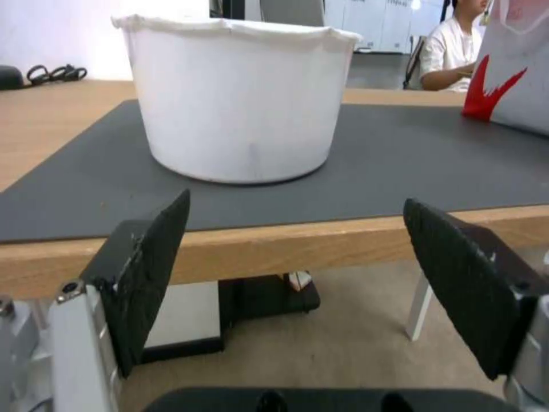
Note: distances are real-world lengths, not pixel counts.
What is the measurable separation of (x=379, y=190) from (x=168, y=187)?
0.648 ft

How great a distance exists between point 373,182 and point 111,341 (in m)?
0.258

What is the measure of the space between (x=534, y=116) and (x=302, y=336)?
93.3cm

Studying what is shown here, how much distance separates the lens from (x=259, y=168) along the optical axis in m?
0.247

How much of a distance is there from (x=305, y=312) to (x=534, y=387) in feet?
3.979

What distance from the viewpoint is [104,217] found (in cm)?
20.1

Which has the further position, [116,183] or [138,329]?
[116,183]

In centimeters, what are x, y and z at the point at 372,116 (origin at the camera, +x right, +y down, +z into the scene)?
(18.7, -12.8, 52.6)

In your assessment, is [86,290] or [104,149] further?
[104,149]

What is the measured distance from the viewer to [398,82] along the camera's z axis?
325.0cm

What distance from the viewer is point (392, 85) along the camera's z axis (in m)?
3.267

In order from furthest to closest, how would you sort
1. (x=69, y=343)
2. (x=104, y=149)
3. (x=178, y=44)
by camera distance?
(x=104, y=149) > (x=178, y=44) > (x=69, y=343)

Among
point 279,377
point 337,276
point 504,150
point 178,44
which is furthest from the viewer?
point 337,276

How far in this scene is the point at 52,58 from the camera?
68.7 cm

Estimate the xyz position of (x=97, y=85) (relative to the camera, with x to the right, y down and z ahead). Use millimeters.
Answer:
(-413, -212, 641)

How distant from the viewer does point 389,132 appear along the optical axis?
44.1 cm

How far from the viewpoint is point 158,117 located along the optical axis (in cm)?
22.8

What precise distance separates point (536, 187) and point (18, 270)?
46.8 centimetres

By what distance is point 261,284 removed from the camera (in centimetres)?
128.6

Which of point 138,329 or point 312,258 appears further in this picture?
point 312,258

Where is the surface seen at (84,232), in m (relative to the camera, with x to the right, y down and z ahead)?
(-0.130, 0.013, 0.187)

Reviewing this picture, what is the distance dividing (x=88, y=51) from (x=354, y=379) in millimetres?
1148

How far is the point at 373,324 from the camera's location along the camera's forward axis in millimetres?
1230
